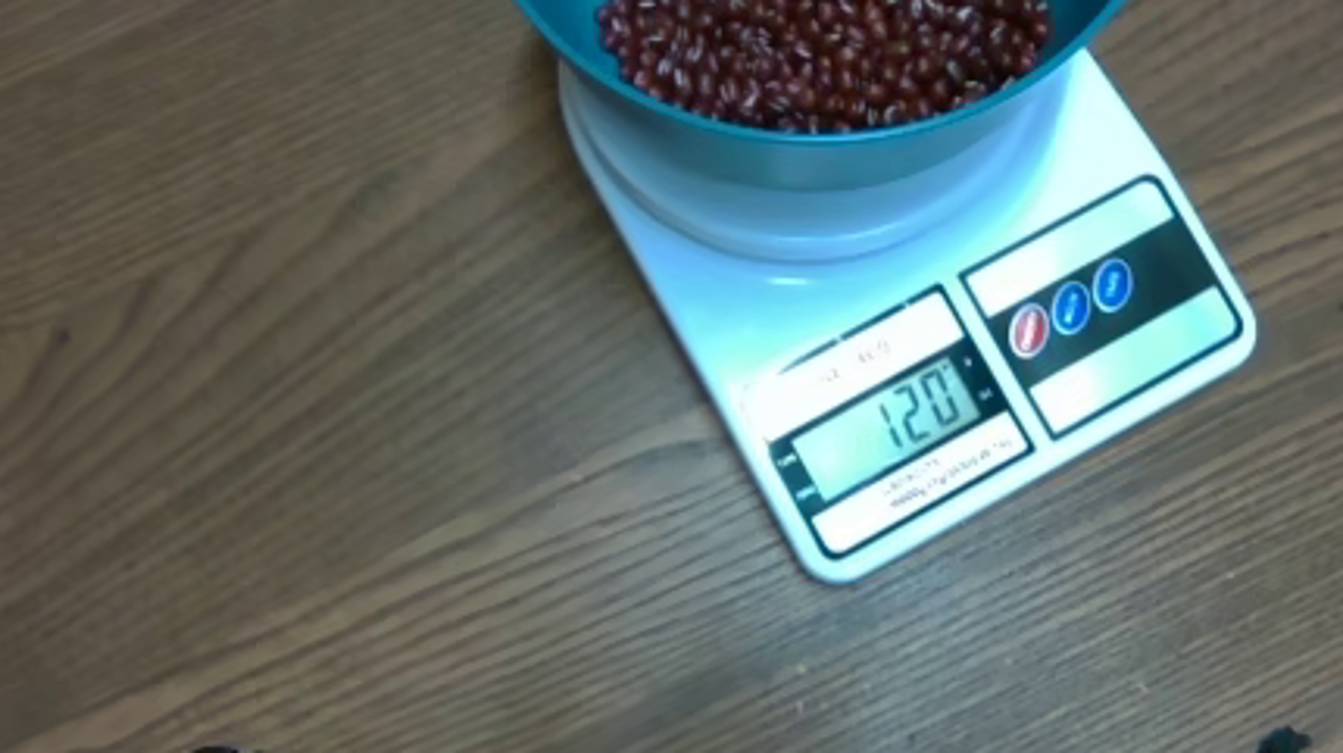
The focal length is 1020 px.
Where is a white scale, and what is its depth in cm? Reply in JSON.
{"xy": [947, 320], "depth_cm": 29.5}
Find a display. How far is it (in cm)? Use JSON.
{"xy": [919, 410], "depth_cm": 29.2}
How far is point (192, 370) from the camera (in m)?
0.320
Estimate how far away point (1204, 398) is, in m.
0.308
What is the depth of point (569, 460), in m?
0.310
